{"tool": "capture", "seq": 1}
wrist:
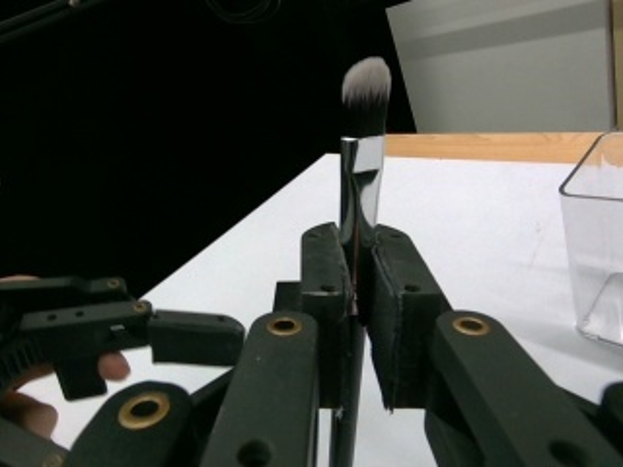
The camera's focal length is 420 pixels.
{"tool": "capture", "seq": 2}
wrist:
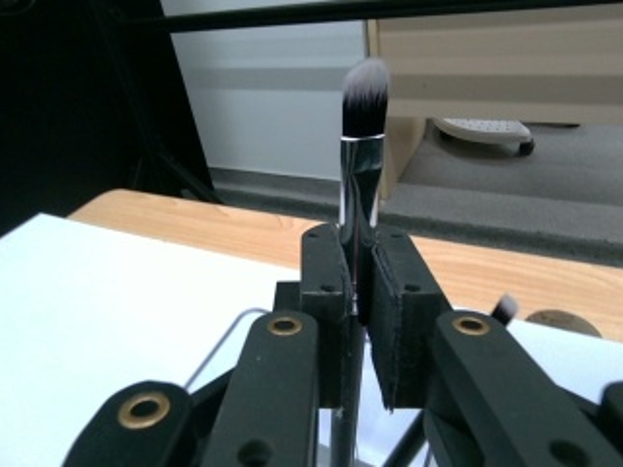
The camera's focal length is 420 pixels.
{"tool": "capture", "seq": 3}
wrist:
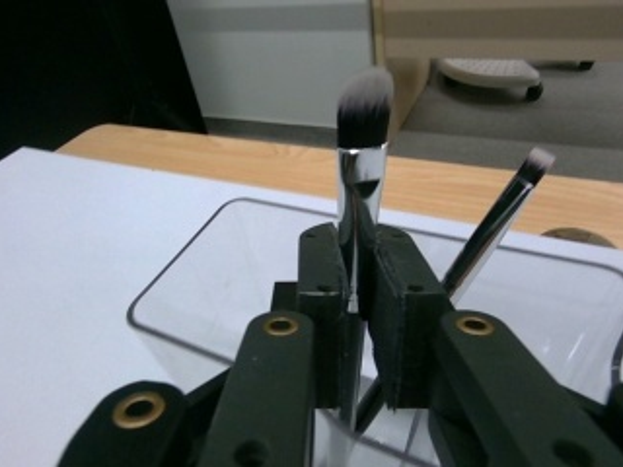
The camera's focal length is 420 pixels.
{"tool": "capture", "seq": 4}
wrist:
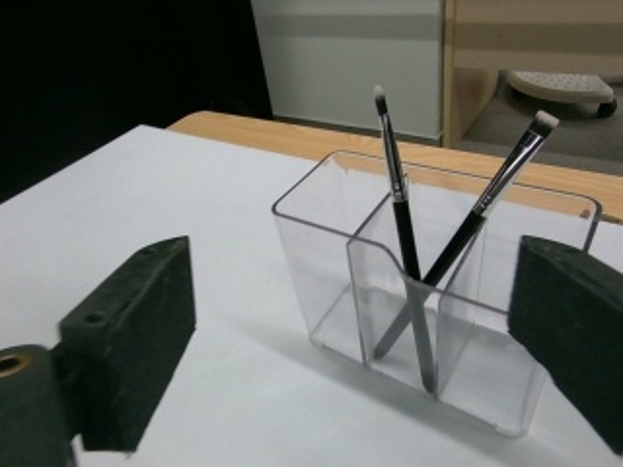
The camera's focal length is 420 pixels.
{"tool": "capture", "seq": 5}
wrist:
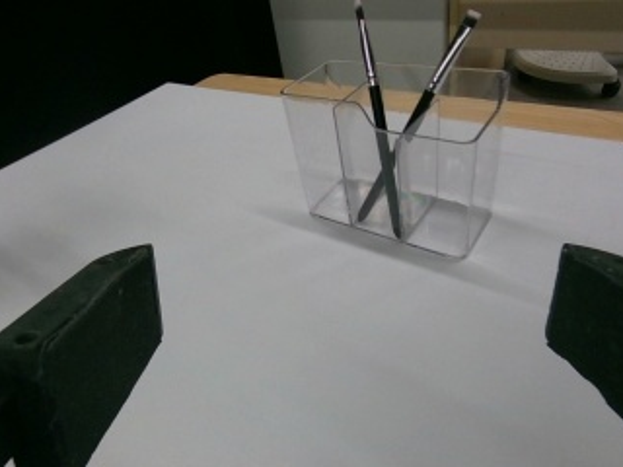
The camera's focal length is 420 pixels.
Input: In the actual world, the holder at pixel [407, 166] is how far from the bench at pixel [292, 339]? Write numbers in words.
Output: twelve centimetres
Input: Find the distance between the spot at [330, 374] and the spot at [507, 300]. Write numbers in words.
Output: eleven centimetres
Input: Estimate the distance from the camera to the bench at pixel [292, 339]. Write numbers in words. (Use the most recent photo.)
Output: twenty-five centimetres
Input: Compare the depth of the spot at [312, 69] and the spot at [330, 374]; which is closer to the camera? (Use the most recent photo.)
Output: the spot at [330, 374]
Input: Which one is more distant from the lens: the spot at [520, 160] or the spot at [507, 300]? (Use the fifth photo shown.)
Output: the spot at [520, 160]
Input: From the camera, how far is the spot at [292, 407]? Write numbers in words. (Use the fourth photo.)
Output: twenty-three centimetres
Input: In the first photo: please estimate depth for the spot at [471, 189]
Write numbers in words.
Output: forty-one centimetres
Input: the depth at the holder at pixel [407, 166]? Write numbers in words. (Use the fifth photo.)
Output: twenty-five centimetres
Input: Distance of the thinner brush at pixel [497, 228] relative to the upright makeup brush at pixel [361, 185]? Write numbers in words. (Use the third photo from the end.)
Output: five centimetres
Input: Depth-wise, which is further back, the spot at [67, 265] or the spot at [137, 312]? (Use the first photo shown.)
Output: the spot at [67, 265]
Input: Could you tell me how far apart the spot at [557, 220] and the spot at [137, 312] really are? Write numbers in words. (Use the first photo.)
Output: thirty-one centimetres
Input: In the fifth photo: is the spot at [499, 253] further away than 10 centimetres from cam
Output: yes
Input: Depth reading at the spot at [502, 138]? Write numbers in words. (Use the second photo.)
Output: one hundred sixty-one centimetres
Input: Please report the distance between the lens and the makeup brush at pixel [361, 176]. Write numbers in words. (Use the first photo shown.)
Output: nine centimetres
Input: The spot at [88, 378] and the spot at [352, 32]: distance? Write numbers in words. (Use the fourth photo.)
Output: one hundred fifty-two centimetres
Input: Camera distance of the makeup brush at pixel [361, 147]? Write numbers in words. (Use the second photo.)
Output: nine centimetres
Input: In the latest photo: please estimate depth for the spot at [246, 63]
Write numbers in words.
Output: one hundred sixty-two centimetres
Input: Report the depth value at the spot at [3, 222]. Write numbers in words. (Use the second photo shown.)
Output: one hundred twenty centimetres
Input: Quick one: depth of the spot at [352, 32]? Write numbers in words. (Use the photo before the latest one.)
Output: one hundred forty centimetres
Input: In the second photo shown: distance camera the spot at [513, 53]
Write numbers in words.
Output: one hundred ten centimetres
